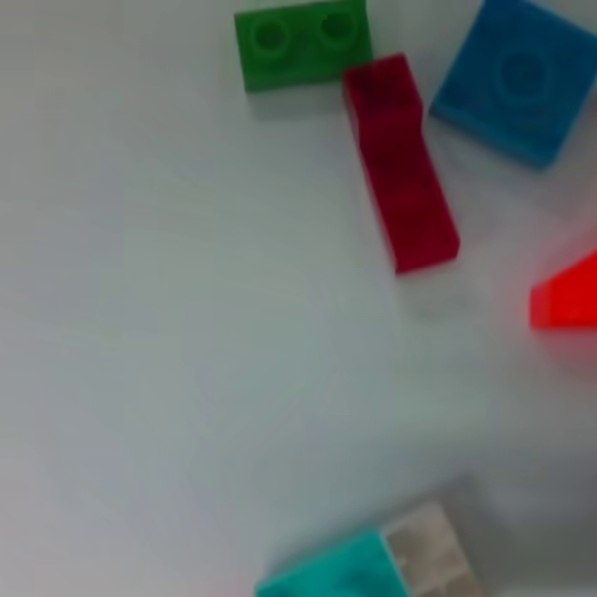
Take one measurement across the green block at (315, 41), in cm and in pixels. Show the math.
Actual size ≈ 3.2 cm
Edge pixels: (239, 53), (370, 34)
Apparent size = sqrt((370 - 239)^2 + (53 - 34)^2) = 132 px
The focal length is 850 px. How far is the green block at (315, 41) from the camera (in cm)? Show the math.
Depth = focal length * actual size / apparent size = 850 * 3.2 / 132 = 20.6 cm
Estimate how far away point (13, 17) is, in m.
0.21
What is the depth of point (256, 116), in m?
0.21
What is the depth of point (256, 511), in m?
0.21
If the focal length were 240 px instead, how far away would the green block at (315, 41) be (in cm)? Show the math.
Depth = focal length * actual size / apparent size = 240 * 3.2 / 132 = 5.8 cm
